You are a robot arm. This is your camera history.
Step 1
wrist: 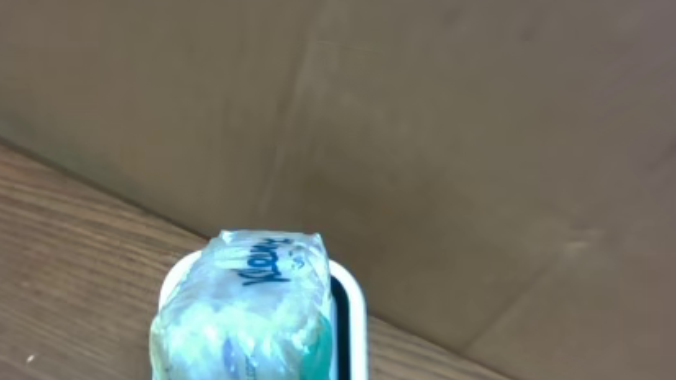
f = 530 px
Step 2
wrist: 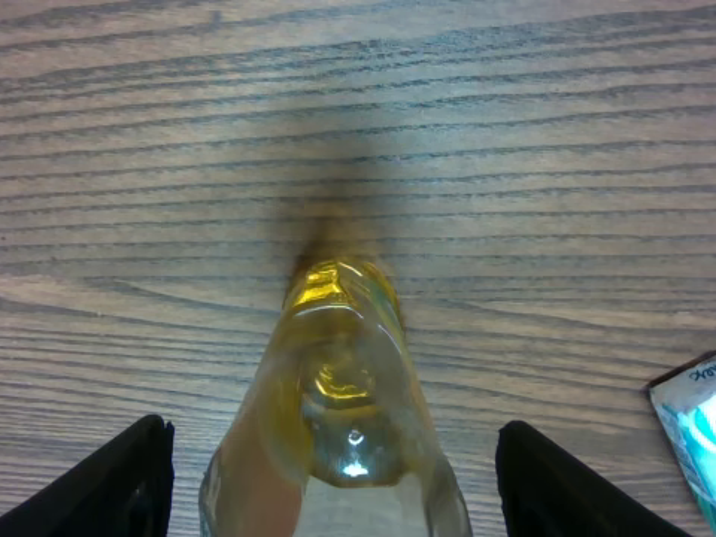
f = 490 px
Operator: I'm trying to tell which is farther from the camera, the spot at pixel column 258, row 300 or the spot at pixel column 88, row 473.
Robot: the spot at pixel column 258, row 300
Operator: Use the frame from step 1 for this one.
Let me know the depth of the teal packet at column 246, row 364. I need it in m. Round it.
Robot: 0.06 meters
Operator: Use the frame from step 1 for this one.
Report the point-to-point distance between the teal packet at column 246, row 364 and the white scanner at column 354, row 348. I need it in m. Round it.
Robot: 0.17 meters
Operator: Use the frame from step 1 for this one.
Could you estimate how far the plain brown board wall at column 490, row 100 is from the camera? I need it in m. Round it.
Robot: 0.22 meters
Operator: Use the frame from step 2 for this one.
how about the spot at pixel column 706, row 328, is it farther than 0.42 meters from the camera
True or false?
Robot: false
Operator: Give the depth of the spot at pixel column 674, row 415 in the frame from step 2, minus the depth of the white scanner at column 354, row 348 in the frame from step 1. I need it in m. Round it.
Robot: -0.03 meters
